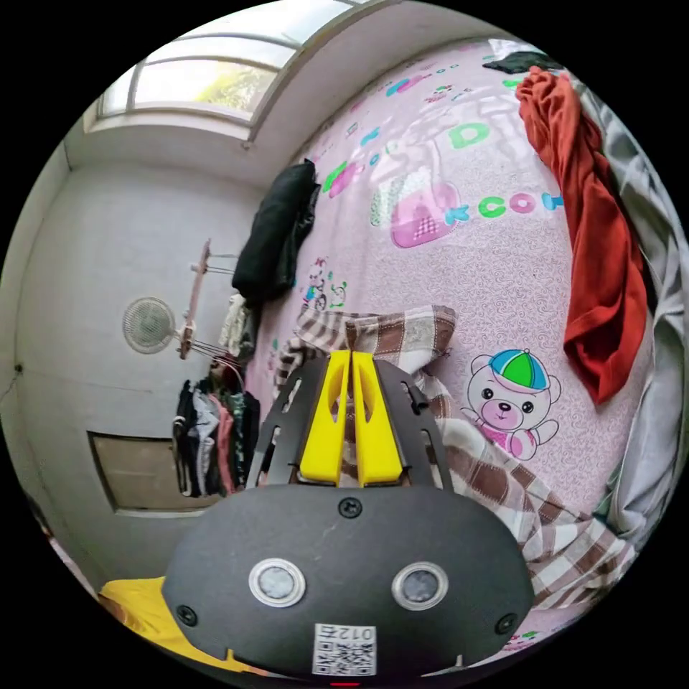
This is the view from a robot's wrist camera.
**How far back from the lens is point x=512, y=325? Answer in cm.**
Its depth is about 16 cm.

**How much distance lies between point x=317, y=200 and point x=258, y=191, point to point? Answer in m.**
roughly 1.51 m

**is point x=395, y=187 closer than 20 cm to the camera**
No.

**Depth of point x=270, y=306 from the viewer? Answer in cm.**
Point x=270, y=306 sits about 74 cm away.

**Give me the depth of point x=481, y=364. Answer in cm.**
Looks like 19 cm.

